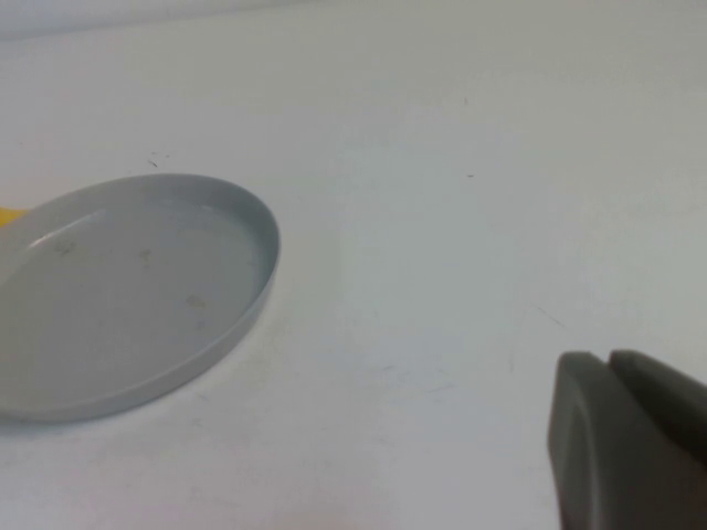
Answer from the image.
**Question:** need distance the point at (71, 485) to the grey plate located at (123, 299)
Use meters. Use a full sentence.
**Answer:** A straight line from the point at (71, 485) to the grey plate located at (123, 299) would be 0.111 meters long.

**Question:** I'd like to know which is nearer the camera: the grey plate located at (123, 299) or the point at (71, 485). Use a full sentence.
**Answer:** The nearer to the camera, of the grey plate located at (123, 299) and the point at (71, 485), is the point at (71, 485).

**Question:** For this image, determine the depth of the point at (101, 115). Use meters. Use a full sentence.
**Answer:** The camera sees the point at (101, 115) at a depth of 0.529 meters.

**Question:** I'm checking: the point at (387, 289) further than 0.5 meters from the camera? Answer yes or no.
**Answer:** No

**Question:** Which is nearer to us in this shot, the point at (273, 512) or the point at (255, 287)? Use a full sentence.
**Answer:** Of the point at (273, 512) and the point at (255, 287), the lower depth value goes to the point at (273, 512).

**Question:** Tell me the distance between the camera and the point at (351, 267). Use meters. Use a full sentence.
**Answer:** From the viewpoint of this photo, the point at (351, 267) is 0.367 meters away.

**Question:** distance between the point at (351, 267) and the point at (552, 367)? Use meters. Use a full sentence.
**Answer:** From the point at (351, 267) to the point at (552, 367) it is 0.120 meters.

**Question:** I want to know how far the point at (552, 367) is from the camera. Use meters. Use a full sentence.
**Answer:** From the viewpoint of this photo, the point at (552, 367) is 0.303 meters away.

